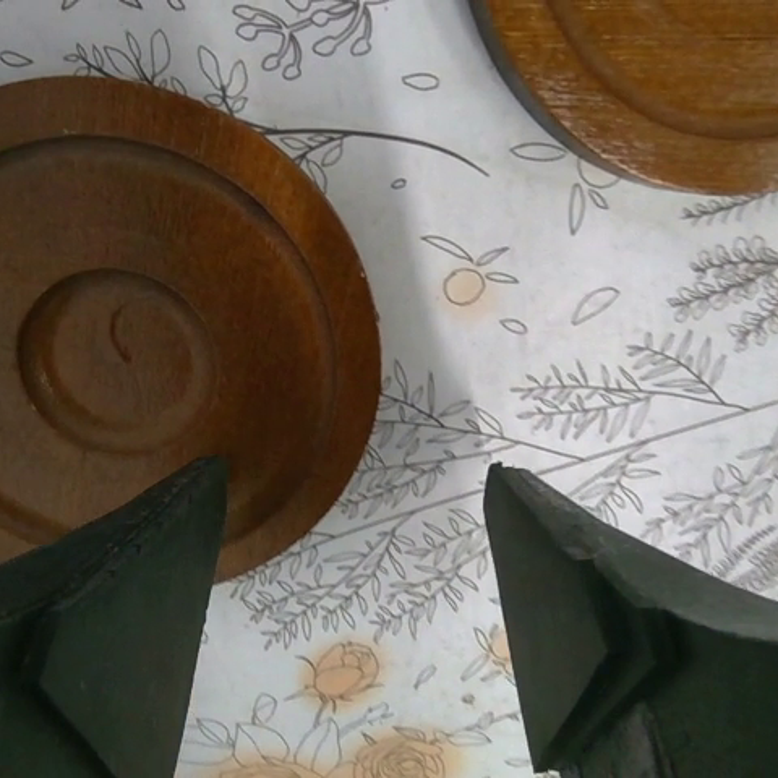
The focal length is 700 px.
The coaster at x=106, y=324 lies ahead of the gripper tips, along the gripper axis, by 2cm.
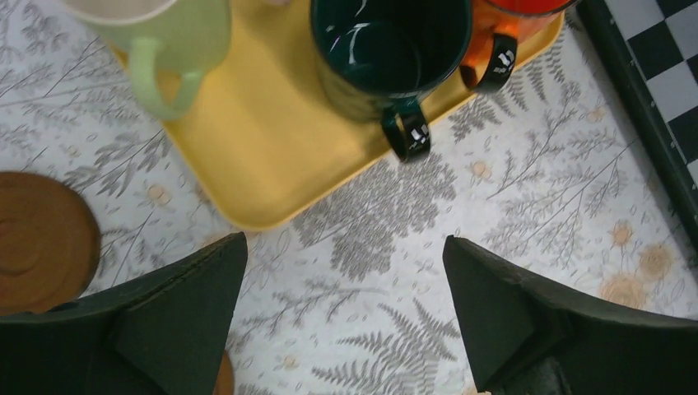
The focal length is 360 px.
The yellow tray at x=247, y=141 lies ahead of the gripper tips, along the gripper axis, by 12cm.
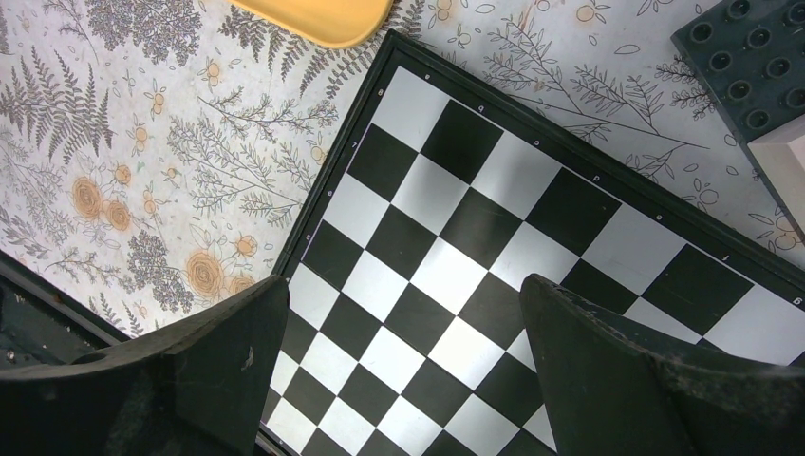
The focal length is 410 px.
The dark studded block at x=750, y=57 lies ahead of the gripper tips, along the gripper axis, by 10cm.
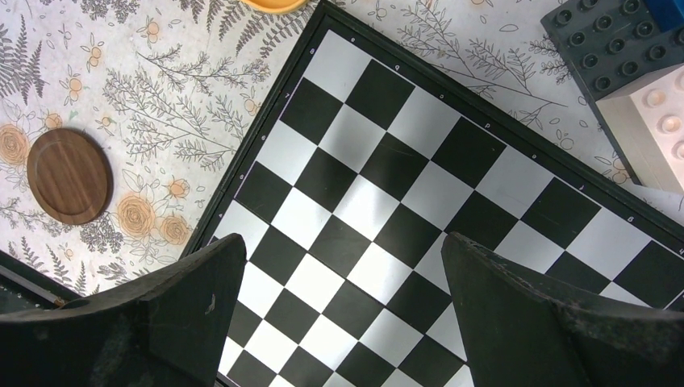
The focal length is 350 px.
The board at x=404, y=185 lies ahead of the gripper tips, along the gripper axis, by 8cm.
